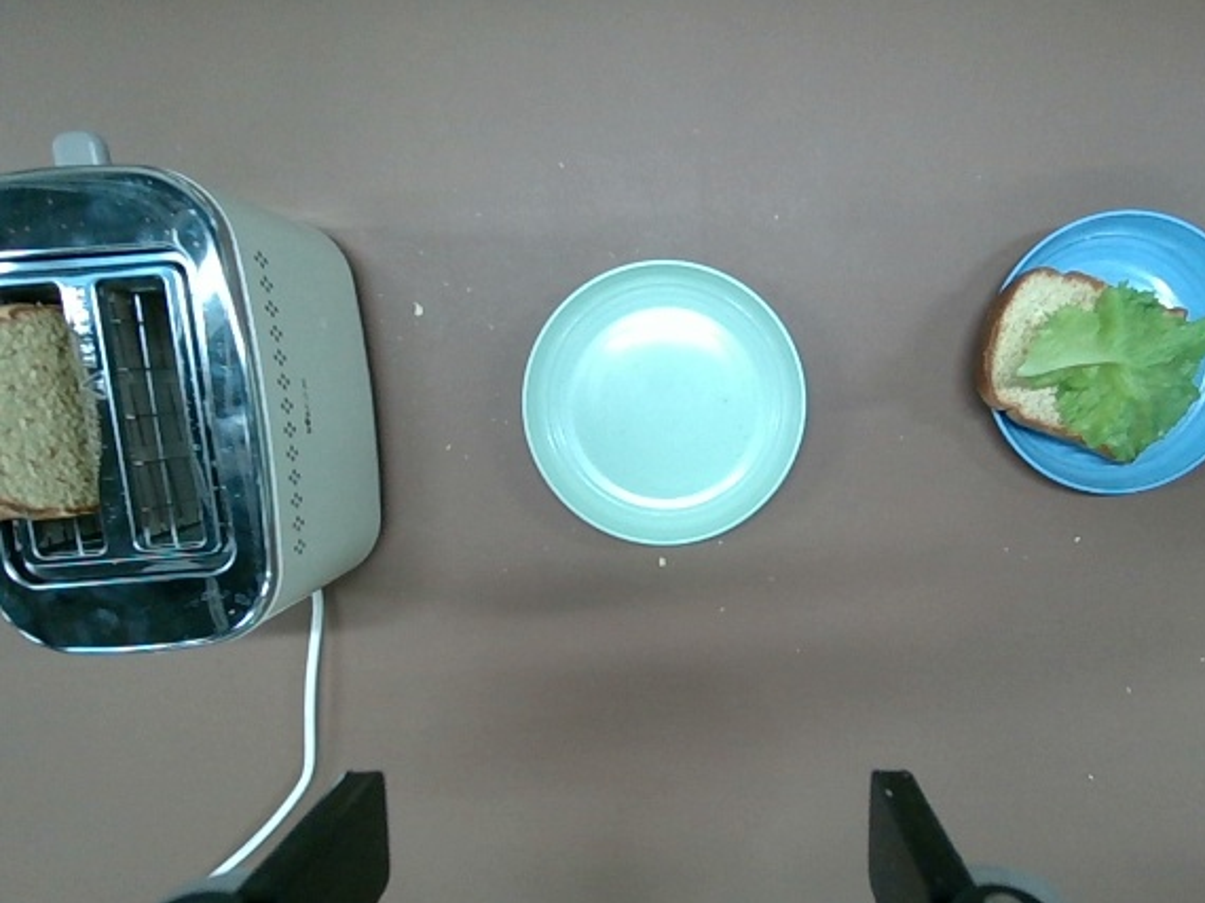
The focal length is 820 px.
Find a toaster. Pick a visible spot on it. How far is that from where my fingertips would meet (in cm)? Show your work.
Where the fingertips would meet: pixel (631, 788), depth: about 16.4 cm
Toaster: pixel (208, 305), depth: about 40.6 cm
Forward = object depth - fingertip depth = 40.6 - 16.4 = 24.2 cm
Right of the fingertips: about -22.7 cm
Down from the fingertips: about -14.9 cm
Distance = sqrt(forward^2 + right^2 + down^2) = sqrt(24.2^2 + (-22.7)^2 + (-14.9)^2) = 36.4 cm
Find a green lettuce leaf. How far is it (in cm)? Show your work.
Location: (1121, 362)
Edges: (1066, 426), (1164, 309)
Size in pixels = sqrt((1164 - 1066)^2 + (426 - 309)^2) = 153 px
True size: about 9.9 cm
Depth = focal length * true size / size in pixels = 820 * 9.9 / 153 = 53.1 cm
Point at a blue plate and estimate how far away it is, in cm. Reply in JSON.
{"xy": [1157, 252], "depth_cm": 57.7}
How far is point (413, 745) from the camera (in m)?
0.63
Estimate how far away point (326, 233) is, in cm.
57.5
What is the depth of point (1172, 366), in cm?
55.1
